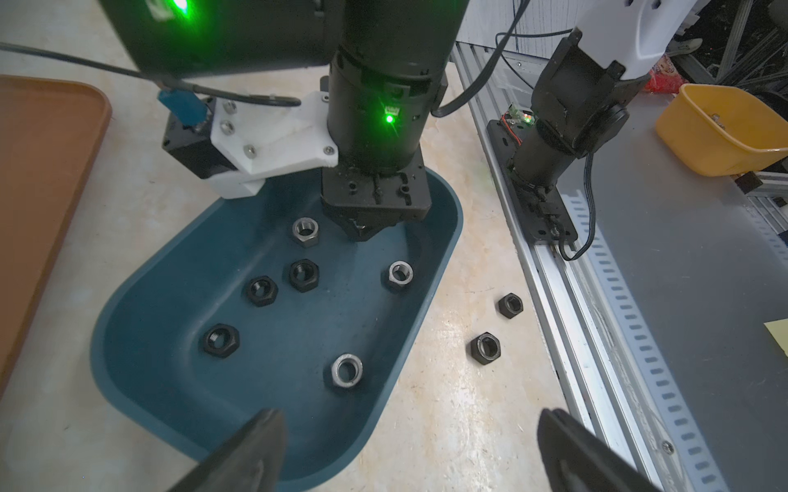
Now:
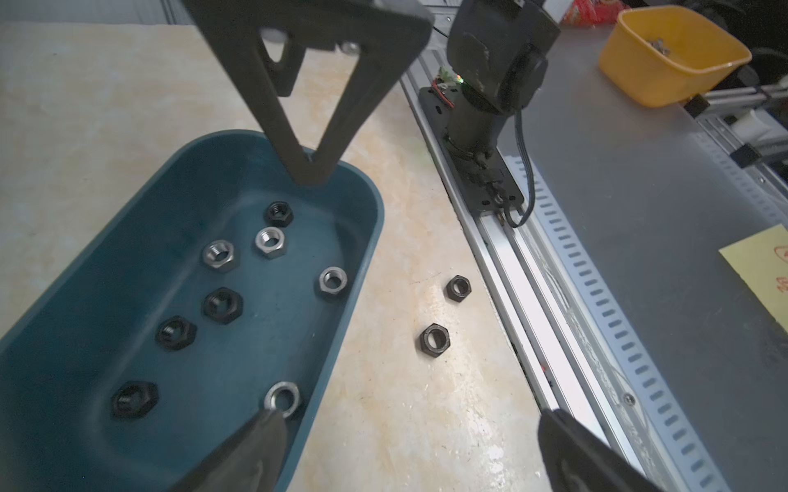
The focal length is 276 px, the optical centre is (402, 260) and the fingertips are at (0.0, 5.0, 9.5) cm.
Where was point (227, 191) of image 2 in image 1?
[318, 177]
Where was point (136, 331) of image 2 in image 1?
[228, 282]
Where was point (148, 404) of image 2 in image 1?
[232, 347]
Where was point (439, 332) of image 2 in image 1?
[490, 341]
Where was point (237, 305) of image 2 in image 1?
[316, 277]
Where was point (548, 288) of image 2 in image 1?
[593, 323]
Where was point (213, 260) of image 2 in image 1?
[299, 234]
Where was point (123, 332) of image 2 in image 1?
[220, 279]
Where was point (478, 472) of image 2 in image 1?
[514, 482]
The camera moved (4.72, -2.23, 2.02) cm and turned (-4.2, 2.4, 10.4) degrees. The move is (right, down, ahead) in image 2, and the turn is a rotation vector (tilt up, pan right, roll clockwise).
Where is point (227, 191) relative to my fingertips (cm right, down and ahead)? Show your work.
Match in image 1: (318, 177)
Lens distortion: small
Without the rotation = (318, 177) rotated by (4.2, -2.4, -10.4) degrees = (287, 172)
Disparity in x = 287 - 227 = 60 px
Pixels from centre = 287 - 402 = -115 px
Depth = (focal length · move right - pixels from centre · move ahead) / disparity = (276 · 4.72 - (-115) · 2.02) / 60 = (1302.72 - (-232.3)) / 60 = 1535.02 / 60 = 25.6 cm
Right of the camera ≈ -16.3 cm
Down from the camera ≈ -6.0 cm
From the fingertips = (right, down, depth) - fingertips = (-16.3, -6.0, 25.6) - (0.0, 5.0, 9.5) = (-16.3, -11.0, 16.1) cm
Between the fingers? no
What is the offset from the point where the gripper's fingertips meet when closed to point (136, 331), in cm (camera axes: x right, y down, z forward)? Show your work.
Match in image 1: (228, 282)
Lens distortion: small
Without the rotation = (228, 282) rotated by (4.2, -2.4, -10.4) degrees = (218, 295)
Disparity in x = 218 - 136 = 82 px
Pixels from centre = 218 - 402 = -184 px
Depth = (focal length · move right - pixels from centre · move ahead) / disparity = (276 · 4.72 - (-184) · 2.02) / 82 = (1302.72 - (-371.68)) / 82 = 1674.4 / 82 = 20.4 cm
Right of the camera ≈ -19.8 cm
Down from the camera ≈ 4.9 cm
From the fingertips = (right, down, depth) - fingertips = (-19.8, 4.9, 20.4) - (0.0, 5.0, 9.5) = (-19.8, -0.1, 10.9) cm
Between the fingers? no
